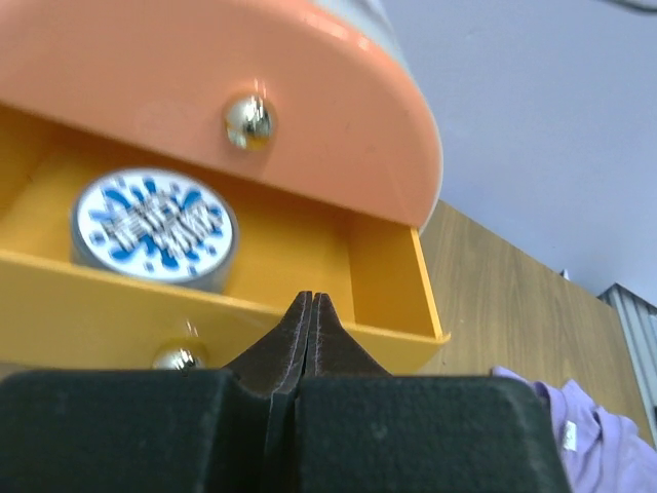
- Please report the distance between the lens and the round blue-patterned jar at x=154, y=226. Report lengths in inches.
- roughly 6.3 in
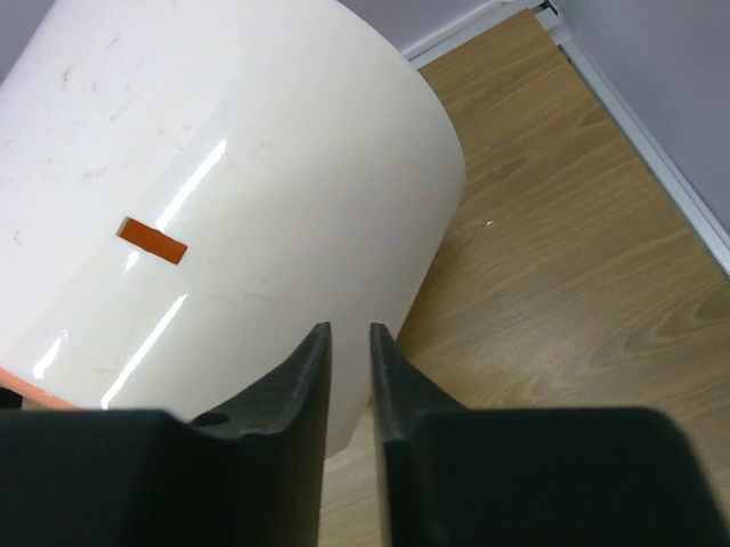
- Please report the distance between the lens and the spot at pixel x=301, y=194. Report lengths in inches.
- roughly 6.3 in
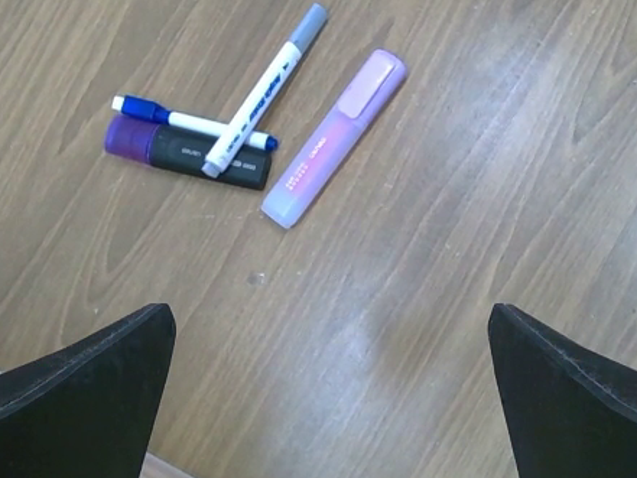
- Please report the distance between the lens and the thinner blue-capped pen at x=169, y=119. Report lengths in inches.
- roughly 14.2 in
